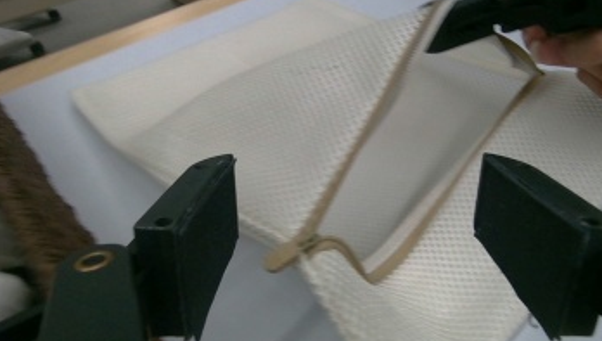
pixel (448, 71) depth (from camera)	0.349 m
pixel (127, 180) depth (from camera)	0.280 m
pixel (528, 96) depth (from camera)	0.308 m
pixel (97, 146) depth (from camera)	0.308 m
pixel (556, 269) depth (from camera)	0.072 m
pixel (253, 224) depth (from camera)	0.198 m
